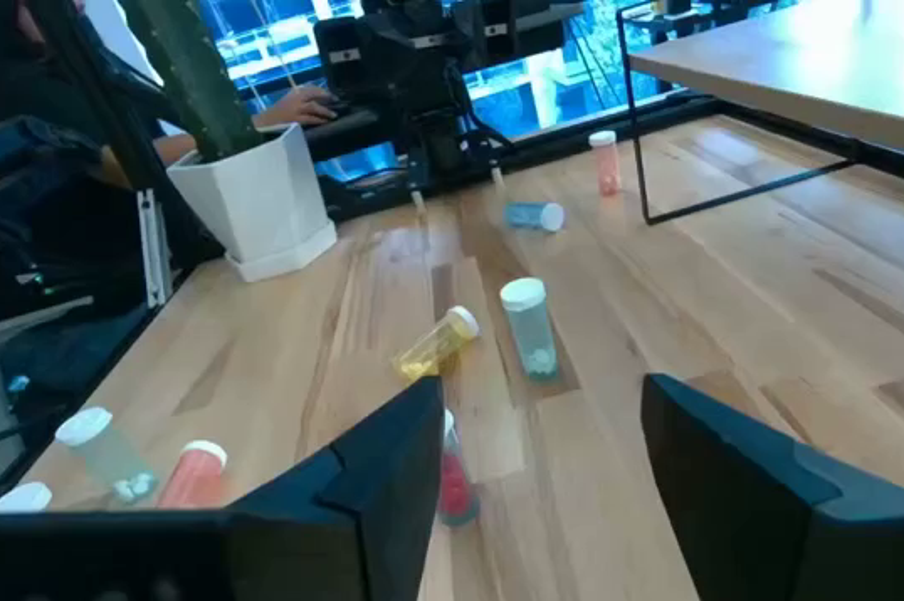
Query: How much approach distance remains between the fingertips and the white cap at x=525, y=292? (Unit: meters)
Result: Around 0.206 meters to go.
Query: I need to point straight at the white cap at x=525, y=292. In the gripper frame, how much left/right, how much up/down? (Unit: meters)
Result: You'd move 0.003 meters to the right and 0.052 meters down.
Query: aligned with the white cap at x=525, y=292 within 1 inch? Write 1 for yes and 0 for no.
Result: 0
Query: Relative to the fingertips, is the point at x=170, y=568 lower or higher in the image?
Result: The point at x=170, y=568 is lower in the image.
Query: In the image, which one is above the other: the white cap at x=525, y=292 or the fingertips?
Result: In the image, the white cap at x=525, y=292 is above the fingertips.
